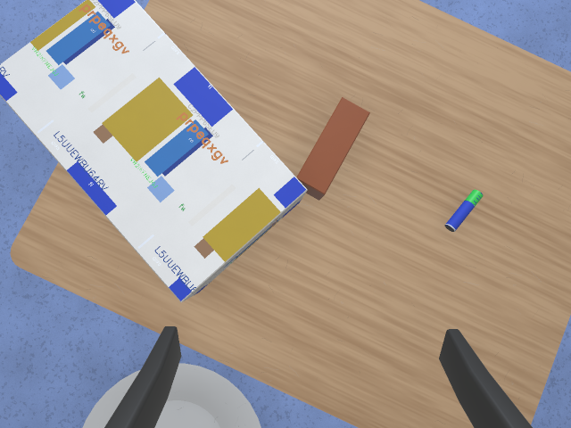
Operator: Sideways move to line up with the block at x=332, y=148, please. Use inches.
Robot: right: 1.2 in
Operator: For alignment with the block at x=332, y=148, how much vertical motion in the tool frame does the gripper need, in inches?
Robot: up: 0.3 in
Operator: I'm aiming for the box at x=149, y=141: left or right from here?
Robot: left
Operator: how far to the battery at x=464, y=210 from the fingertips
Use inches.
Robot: around 10.4 in
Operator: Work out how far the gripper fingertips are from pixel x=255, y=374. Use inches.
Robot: around 8.7 in
